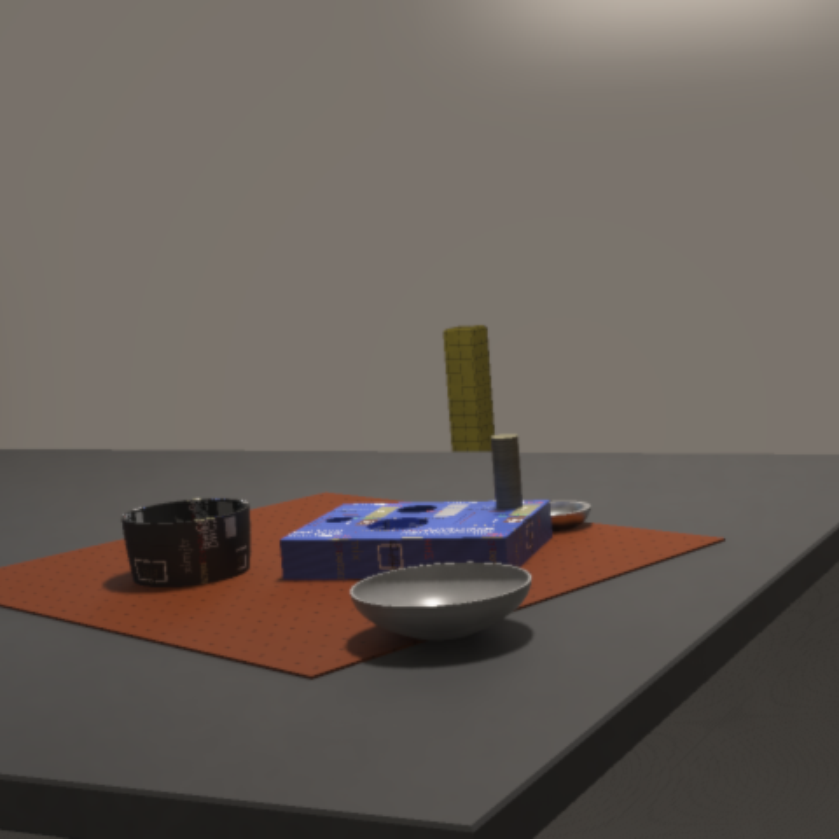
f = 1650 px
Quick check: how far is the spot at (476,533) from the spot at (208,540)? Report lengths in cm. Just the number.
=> 18.6
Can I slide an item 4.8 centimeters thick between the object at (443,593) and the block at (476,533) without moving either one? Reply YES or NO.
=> YES.
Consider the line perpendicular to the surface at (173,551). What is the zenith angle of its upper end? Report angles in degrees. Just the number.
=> 85
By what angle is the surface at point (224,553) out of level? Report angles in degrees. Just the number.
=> 84
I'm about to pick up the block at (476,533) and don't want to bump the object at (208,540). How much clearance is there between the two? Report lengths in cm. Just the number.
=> 3.4
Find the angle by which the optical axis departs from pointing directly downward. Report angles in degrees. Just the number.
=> 82
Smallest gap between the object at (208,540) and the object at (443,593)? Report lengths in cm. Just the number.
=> 18.2
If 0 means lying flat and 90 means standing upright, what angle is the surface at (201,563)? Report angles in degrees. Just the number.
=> 84
